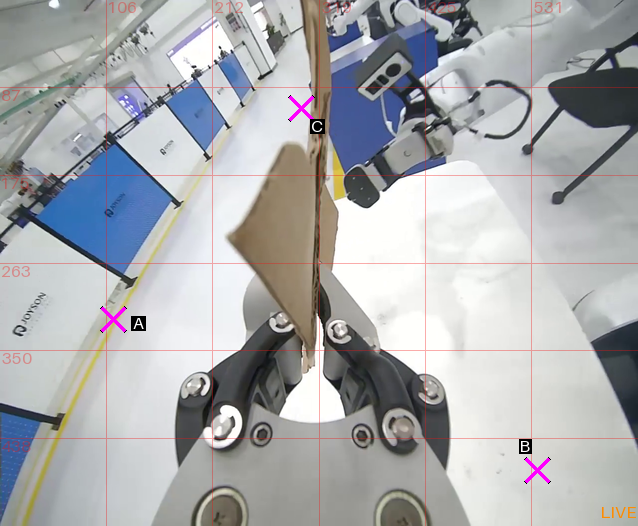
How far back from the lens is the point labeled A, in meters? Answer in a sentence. It's roughly 2.21 m from the lens.
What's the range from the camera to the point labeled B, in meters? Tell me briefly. 0.25 m from the camera.
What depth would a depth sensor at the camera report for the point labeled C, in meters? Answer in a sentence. The point labeled C sits about 3.60 m away.
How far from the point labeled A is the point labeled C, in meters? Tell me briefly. approx 3.71 m
